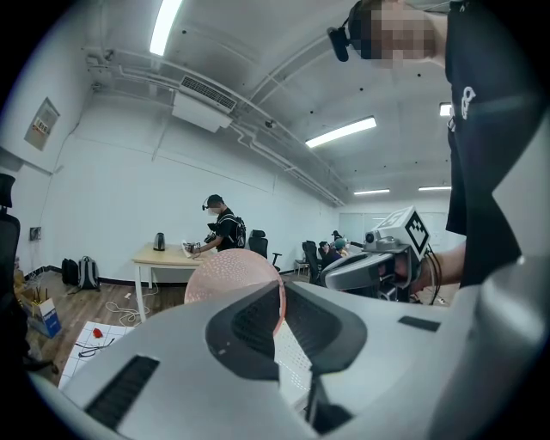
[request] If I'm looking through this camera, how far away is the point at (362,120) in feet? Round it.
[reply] 4
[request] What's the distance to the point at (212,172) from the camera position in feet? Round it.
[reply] 7
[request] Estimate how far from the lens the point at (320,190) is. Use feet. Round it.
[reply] 13
